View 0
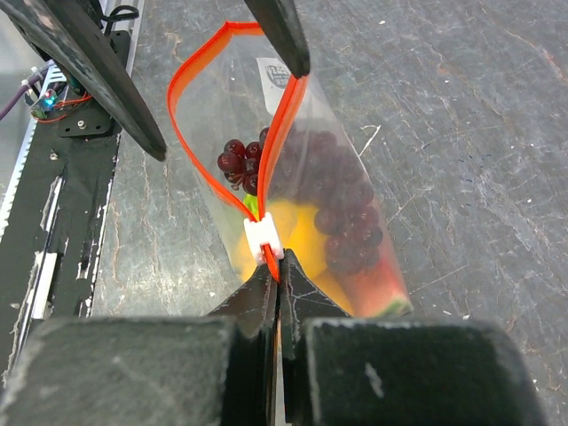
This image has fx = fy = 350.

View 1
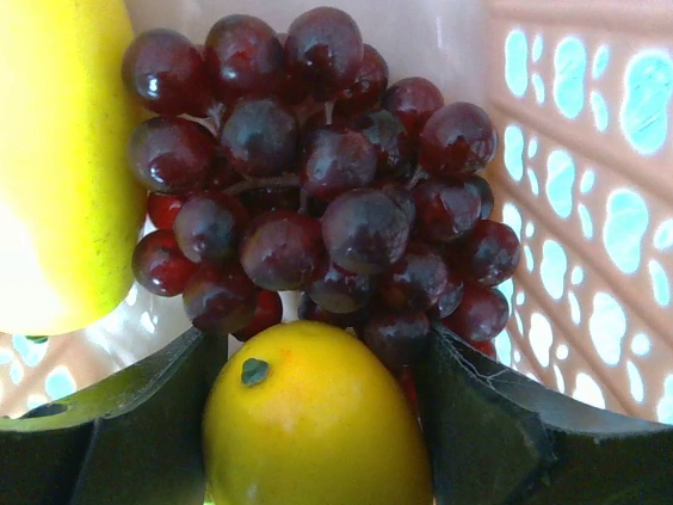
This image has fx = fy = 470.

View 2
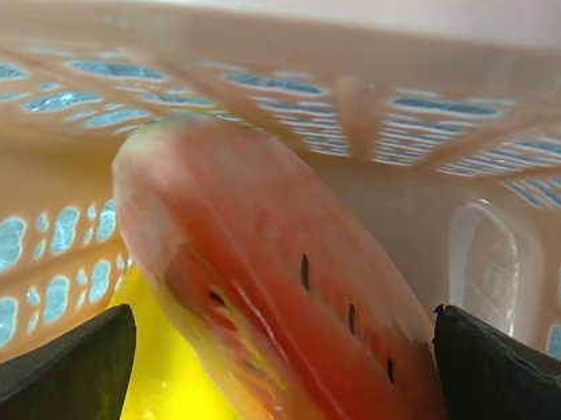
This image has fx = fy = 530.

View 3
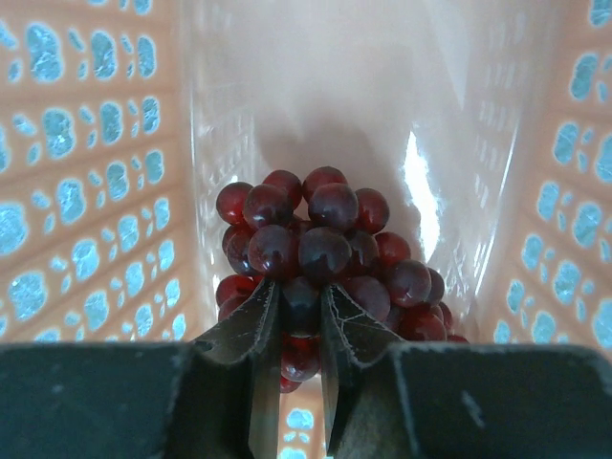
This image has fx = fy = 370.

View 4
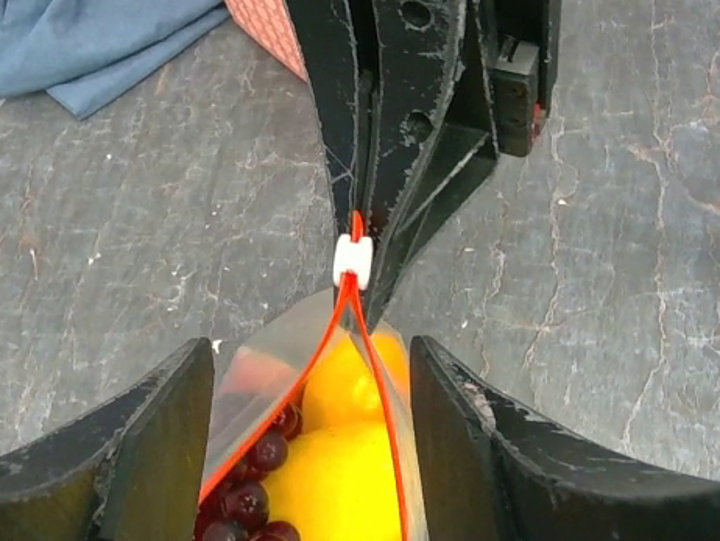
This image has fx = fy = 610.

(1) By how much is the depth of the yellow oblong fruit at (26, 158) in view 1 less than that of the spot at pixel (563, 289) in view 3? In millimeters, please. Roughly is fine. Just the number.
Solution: 24
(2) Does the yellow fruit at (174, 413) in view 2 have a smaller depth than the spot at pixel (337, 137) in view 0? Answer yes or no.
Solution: yes
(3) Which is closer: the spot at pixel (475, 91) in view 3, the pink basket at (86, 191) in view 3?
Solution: pink basket at (86, 191) in view 3
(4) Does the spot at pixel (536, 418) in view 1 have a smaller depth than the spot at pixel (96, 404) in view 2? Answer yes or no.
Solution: yes
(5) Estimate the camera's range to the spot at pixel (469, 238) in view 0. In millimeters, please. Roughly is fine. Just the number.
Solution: 363
